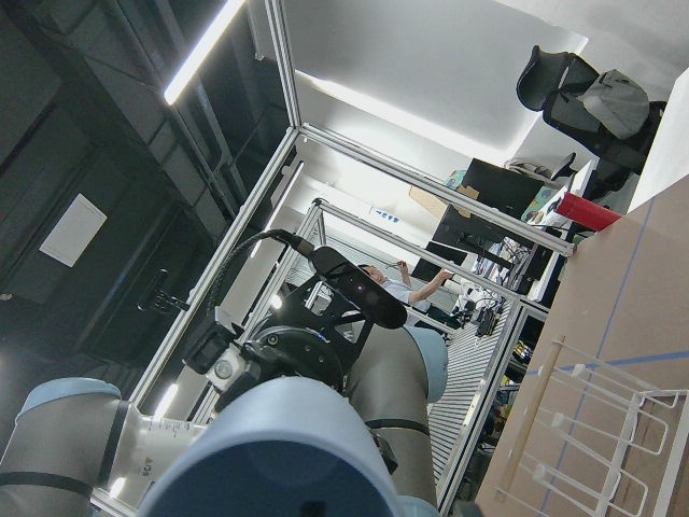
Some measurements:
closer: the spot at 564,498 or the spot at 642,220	The spot at 564,498
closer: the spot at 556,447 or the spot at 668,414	The spot at 668,414
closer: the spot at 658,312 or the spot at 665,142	The spot at 658,312
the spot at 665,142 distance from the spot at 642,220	50.9 cm
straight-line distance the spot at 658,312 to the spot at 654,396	16.7 cm
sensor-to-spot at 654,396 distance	74.1 cm
